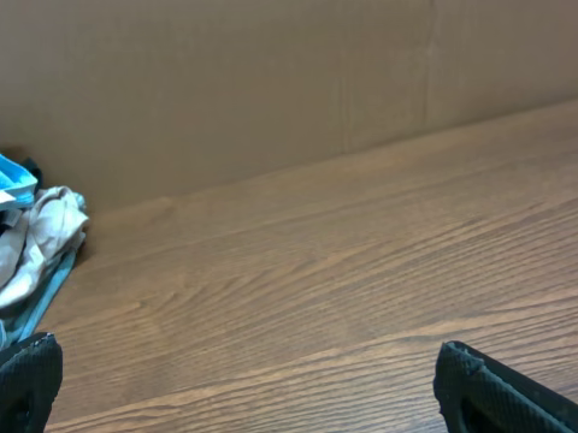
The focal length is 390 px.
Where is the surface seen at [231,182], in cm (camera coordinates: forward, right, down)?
(61.3, -9.1, -5.4)

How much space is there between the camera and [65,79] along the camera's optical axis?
0.480m

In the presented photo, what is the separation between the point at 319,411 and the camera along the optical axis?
265 mm

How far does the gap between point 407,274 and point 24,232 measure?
1.315 feet

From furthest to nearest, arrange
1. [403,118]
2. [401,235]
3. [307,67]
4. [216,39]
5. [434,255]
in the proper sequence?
[403,118] > [307,67] > [216,39] > [401,235] > [434,255]

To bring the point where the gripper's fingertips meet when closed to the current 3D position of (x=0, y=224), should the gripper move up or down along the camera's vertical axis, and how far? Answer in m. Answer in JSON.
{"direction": "up", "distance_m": 0.026}

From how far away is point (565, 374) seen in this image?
0.887ft

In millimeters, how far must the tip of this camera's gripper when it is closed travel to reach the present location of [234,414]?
205

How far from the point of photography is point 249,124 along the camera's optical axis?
580mm

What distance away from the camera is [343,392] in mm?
276

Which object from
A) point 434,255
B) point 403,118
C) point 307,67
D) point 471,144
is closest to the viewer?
point 434,255

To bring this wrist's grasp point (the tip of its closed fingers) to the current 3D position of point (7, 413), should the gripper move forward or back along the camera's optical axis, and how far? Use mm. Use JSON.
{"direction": "back", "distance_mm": 21}

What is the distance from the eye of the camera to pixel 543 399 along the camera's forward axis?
6.9 centimetres

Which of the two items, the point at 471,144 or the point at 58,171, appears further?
the point at 471,144

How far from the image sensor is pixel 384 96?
61.8cm

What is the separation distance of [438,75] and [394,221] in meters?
0.304

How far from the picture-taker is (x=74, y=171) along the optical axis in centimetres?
54.3

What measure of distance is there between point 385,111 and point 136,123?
0.380m

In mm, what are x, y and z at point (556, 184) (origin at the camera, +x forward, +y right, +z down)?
(475, 305, -36)

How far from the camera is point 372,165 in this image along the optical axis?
0.591 metres

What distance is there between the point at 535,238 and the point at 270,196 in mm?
309

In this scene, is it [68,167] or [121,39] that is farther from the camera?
[68,167]

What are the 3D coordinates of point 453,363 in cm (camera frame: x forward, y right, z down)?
(9.2, 3.7, 3.4)

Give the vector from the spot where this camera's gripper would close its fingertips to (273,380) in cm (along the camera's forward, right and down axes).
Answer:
(19.5, -0.1, 8.8)

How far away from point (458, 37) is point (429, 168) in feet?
0.703

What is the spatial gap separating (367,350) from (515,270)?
0.160 m

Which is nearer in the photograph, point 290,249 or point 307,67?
point 290,249
